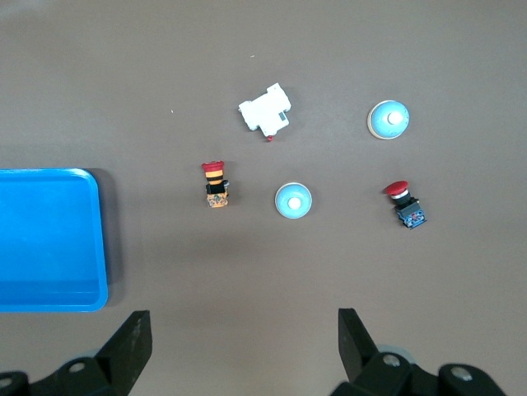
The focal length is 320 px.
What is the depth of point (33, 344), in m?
0.631
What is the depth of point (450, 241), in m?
0.566
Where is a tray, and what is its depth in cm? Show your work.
Position in the image: (52, 249)
Edge pixels: (53, 169), (53, 311)
Size in pixels = 311 - 169 = 142 px
Actual size: about 26.3 cm
Distance from the camera = focal length * actual size / size in pixels = 320 * 26.3 / 142 = 59.3 cm
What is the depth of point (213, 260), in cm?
58.9
